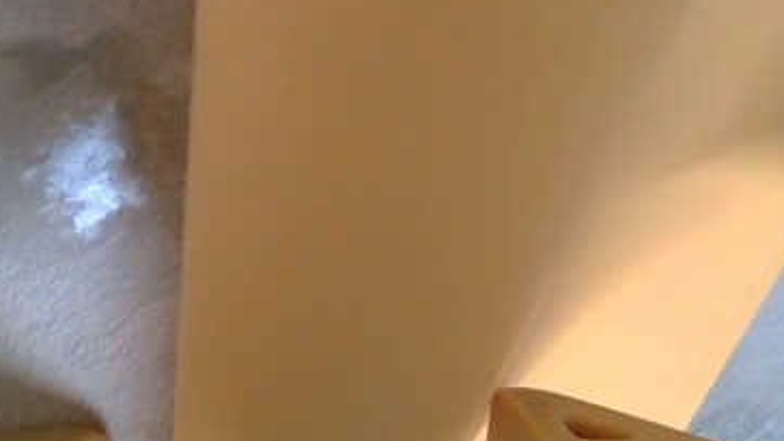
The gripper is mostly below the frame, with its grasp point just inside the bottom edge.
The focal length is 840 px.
<question>Looking at the image, is the paper at (451, 44) situated on the gripper's left or right?</question>
<answer>Right.</answer>
<question>Is the paper at (451, 44) higher or lower than the gripper's aim point in the wrist camera, and by what distance? Roughly is fine.</question>
<answer>Up: 5 centimeters.</answer>
<question>So how far away from us is the paper at (451, 44) in this picture? Roughly is fine.</question>
<answer>7 centimeters.</answer>
